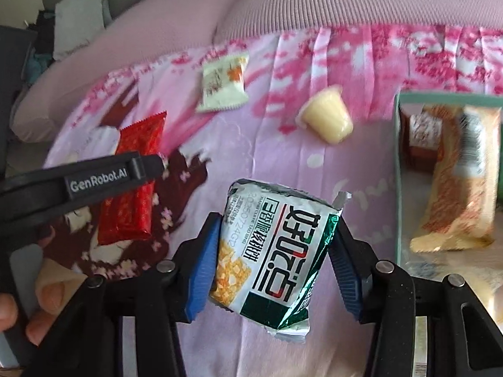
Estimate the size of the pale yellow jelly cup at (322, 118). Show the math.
Physical size ≈ 4.4 cm
Edge pixels: (314, 94), (332, 144)
Size in pixels = √((332 − 314)² + (144 − 94)²) = 53 px
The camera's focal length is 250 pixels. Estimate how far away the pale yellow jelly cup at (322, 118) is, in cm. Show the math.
Distance = focal length × physical size / size in pixels = 250 × 4.4 / 53 = 20.8 cm
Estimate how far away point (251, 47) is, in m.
0.335
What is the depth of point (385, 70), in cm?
24.2
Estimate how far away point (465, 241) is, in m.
0.115
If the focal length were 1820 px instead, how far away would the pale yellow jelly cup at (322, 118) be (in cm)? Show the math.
Distance = focal length × physical size / size in pixels = 1820 × 4.4 / 53 = 151.1 cm
